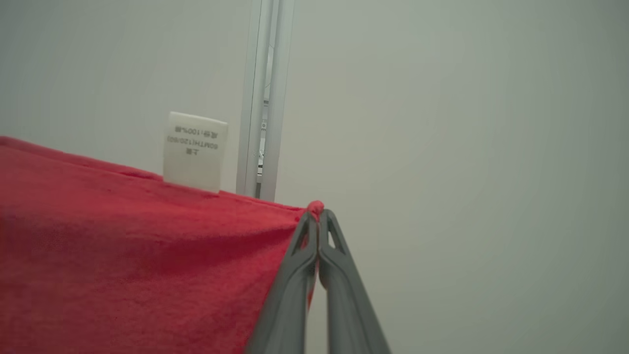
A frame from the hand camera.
**What's the distance from my viewpoint to the point at column 349, row 33? Answer in a sentence.**
The distance from the camera to the point at column 349, row 33 is 41.3 centimetres.

**What's the distance between the point at column 116, row 153 and the point at column 495, row 89? Answer in a sentence.**
A string stretched from the point at column 116, row 153 to the point at column 495, row 89 would measure 71.7 centimetres.

**For the log: distance between the point at column 118, row 105 and the point at column 299, row 192? Answer in a sentence.**
The point at column 299, row 192 lies at a distance from the point at column 118, row 105 of about 42.0 centimetres.

**Report the depth value at the point at column 74, row 55. Answer in a sentence.**
The z-distance from the camera to the point at column 74, row 55 is 49.9 centimetres.

**Report the depth value at the point at column 118, row 105. Answer in a sentence.**
The distance from the camera to the point at column 118, row 105 comes out to 49.1 centimetres.

**Depth to the point at column 495, row 89, please. Answer in a sentence.**
Along the camera's viewing axis, the point at column 495, row 89 is 37.9 centimetres out.

**Work out how far the point at column 299, row 192 is from the camera's viewpoint. Answer in a sentence.**
The distance from the camera to the point at column 299, row 192 is 45.5 centimetres.

